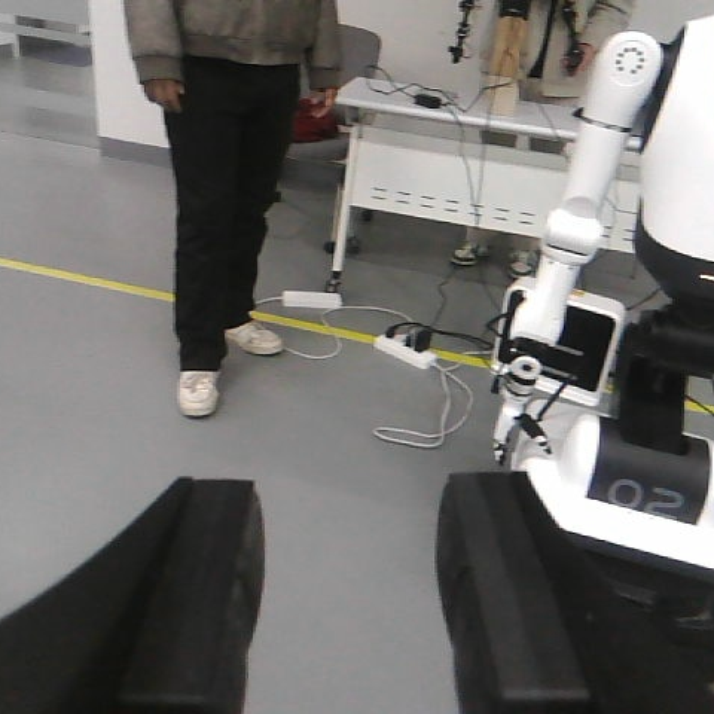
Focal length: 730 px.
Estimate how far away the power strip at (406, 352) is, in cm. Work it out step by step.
True size ≈ 21.4 cm
Opposite edges: (376, 341), (433, 362)
Size in the image = √((433 − 376)² + (362 − 341)²) = 61 px
Depth = focal length × true size / size in the image = 730 × 21.4 / 61 = 256.1 cm
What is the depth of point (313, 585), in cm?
155.8
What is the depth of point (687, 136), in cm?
109.8
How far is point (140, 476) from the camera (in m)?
1.82
